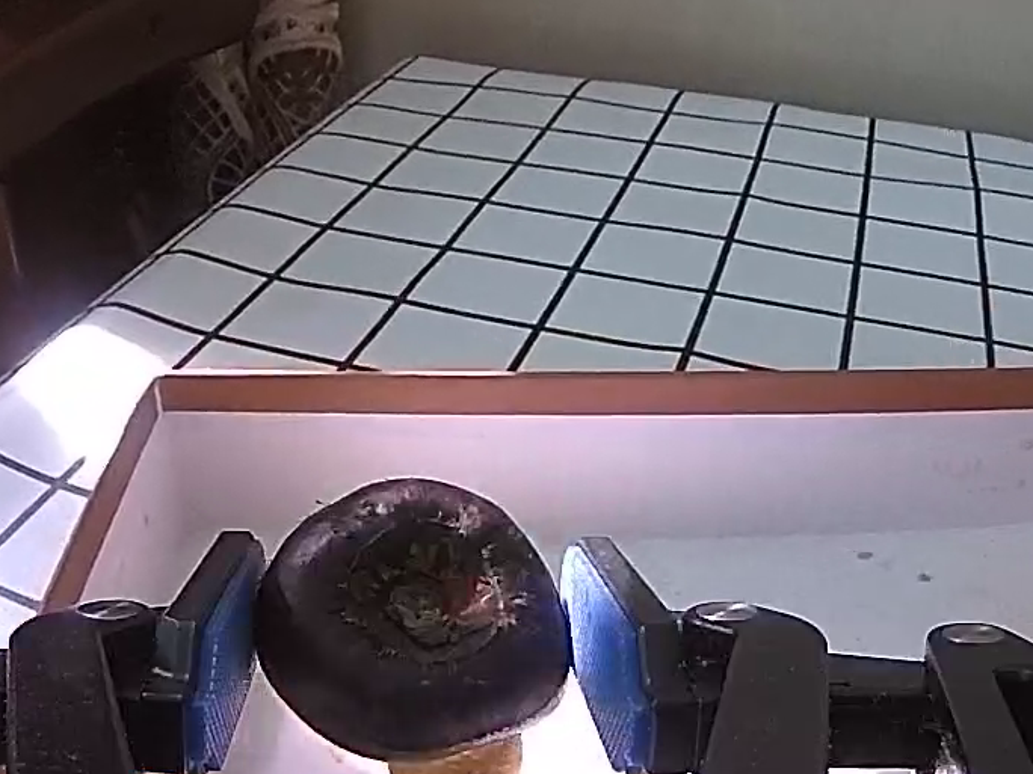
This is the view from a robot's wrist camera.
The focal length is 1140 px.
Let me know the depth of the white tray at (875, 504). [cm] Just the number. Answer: 24.6
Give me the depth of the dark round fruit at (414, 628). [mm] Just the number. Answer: 132
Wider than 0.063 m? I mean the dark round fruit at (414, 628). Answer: no
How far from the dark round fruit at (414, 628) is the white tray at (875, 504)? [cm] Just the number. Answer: 15.7
